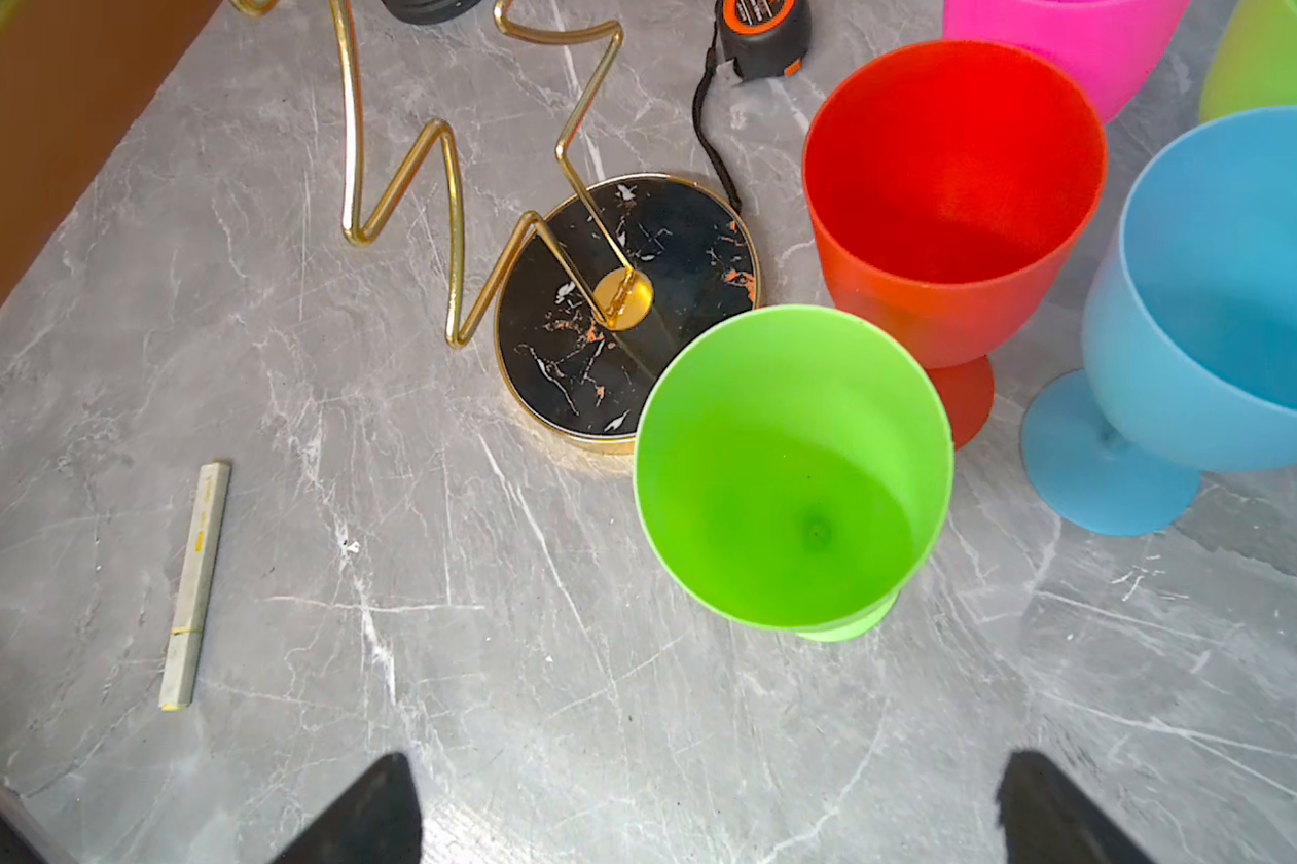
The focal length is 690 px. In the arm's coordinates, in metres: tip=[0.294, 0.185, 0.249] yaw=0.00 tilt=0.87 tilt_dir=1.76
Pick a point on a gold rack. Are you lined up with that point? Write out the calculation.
Gold rack: at (620, 297)
Where the gripper would land if it went straight down: (834, 730)
Error right in the image ≈ -0.102 m
Error up in the image ≈ 0.202 m
Image right, in the arm's axes = (cos(yaw), sin(yaw)) = (cos(0.00), sin(0.00)) = (1.000, 0.000)
Image up, in the arm's axes = (-sin(yaw), cos(yaw)) = (0.000, 1.000)
Move = error right × image right + error up × image up = -0.102 × (1.000, 0.000) + 0.202 × (0.000, 1.000) = (-0.102, 0.202) m
Target = tip + move = (0.294, 0.185) + (-0.102, 0.202) = (0.192, 0.387) m
Distance to move = √((-0.102)² + 0.202²) = 0.226 m
Lined up (within 0.02 m)? 0.226 ≥ 0.02, so no
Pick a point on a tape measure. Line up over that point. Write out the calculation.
Tape measure: at (764, 28)
Where the gripper would land if it went straight down: (834, 730)
Error right in the image ≈ -0.016 m
Error up in the image ≈ 0.350 m
Image right, in the arm's axes = (cos(yaw), sin(yaw)) = (cos(0.00), sin(0.00)) = (1.000, 0.000)
Image up, in the arm's axes = (-sin(yaw), cos(yaw)) = (0.000, 1.000)
Move = error right × image right + error up × image up = -0.016 × (1.000, 0.000) + 0.350 × (0.000, 1.000) = (-0.016, 0.350) m
Target = tip + move = (0.294, 0.185) + (-0.016, 0.350) = (0.278, 0.535) m
Distance to move = √((-0.016)² + 0.350²) = 0.350 m
Lined up already (within 0.02 m)? 0.350 ≥ 0.02, so no
